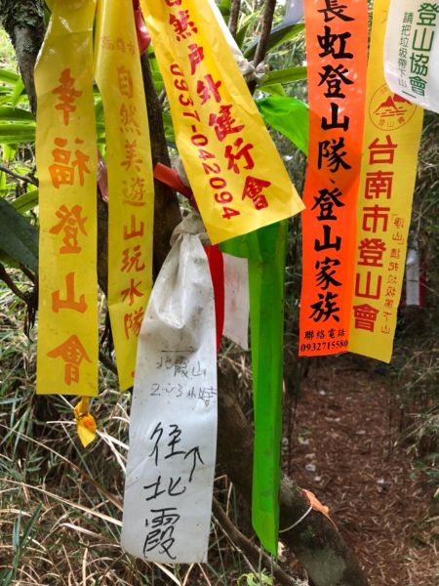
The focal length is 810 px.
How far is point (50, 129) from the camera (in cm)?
61.0
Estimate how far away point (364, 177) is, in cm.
69.9
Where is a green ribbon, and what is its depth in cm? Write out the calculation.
Pixel: (264, 367)
Endpoints: (264, 230), (270, 552)
Apparent span = sqrt((270 - 264)**2 + (552 - 230)**2) = 322 px
Real span ~ 28.9 cm
Depth = focal length * real span / apparent span = 810 * 28.9 / 322 = 72.7 cm
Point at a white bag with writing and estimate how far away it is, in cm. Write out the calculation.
Pixel: (175, 413)
Endpoints: (163, 560), (189, 217)
Apparent span = sqrt((189 - 163)**2 + (560 - 217)**2) = 344 px
Real span ~ 27.4 cm
Depth = focal length * real span / apparent span = 810 * 27.4 / 344 = 64.5 cm
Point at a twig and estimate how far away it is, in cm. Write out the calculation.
Pixel: (249, 545)
Endpoints: (213, 510), (291, 585)
Apparent span = sqrt((291 - 213)**2 + (585 - 510)**2) = 108 px
Real span ~ 12.3 cm
Depth = focal length * real span / apparent span = 810 * 12.3 / 108 = 92.2 cm
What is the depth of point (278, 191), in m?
0.61
